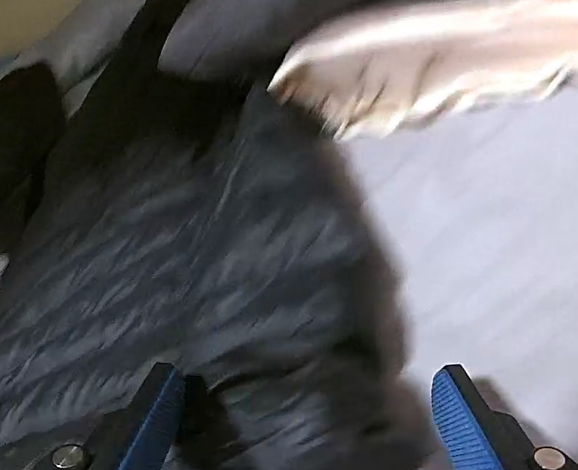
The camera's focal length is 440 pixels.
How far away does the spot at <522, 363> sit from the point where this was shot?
13.5 cm
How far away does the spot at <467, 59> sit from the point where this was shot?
21.5 cm
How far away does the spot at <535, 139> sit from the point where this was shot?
19.0 cm
